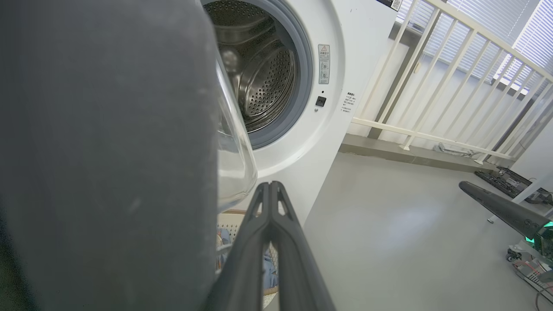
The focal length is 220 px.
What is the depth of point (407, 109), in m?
1.41
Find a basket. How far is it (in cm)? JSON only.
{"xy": [229, 219], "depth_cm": 55.9}
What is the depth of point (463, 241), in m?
0.90
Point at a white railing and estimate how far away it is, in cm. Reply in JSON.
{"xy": [498, 109], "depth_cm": 150.1}
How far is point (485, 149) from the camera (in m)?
1.67
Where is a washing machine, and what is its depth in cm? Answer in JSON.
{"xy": [302, 46], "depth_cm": 41.8}
